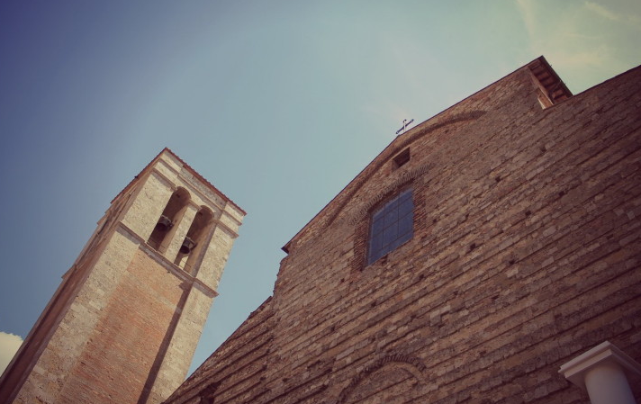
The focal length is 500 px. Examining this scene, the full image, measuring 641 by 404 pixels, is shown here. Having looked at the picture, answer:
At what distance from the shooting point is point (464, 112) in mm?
7841

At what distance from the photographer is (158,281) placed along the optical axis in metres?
15.5

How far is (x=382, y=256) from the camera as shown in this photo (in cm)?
689

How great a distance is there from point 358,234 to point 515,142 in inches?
109

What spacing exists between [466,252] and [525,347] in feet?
4.91

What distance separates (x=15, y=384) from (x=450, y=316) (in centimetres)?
1185

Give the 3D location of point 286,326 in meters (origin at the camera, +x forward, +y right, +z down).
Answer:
(7.50, -0.50, 1.85)

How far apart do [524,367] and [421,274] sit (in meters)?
1.91

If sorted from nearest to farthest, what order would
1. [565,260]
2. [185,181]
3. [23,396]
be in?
[565,260], [23,396], [185,181]

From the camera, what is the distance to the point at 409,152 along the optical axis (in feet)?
28.4

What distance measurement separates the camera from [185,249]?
18.0 m

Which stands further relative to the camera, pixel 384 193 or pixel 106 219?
pixel 106 219

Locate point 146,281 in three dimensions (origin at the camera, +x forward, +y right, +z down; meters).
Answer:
(15.13, -5.25, 2.39)

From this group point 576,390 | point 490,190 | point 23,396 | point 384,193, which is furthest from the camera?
point 23,396

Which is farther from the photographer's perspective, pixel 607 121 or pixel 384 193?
pixel 384 193

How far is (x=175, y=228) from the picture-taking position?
17.8 m

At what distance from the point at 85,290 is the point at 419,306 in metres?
11.0

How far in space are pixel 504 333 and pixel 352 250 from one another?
137 inches

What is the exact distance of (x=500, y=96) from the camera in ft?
24.0

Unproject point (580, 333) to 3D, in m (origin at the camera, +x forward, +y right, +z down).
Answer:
(3.90, 2.01, 1.02)

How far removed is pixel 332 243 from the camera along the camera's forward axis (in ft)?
27.3

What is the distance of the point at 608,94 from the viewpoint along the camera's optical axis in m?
5.51

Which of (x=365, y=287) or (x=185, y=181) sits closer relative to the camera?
(x=365, y=287)
